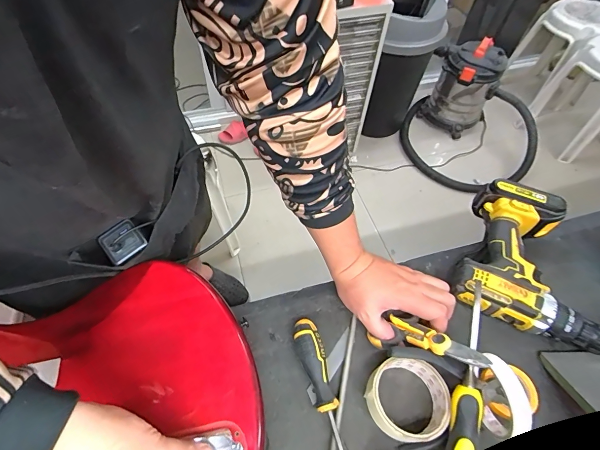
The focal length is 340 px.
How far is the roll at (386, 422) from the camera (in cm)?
39.8
